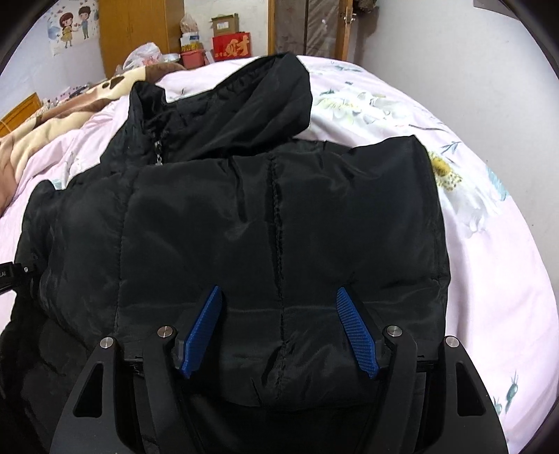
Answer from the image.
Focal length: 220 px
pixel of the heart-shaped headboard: no heart-shaped headboard visible
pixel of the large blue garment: no large blue garment visible
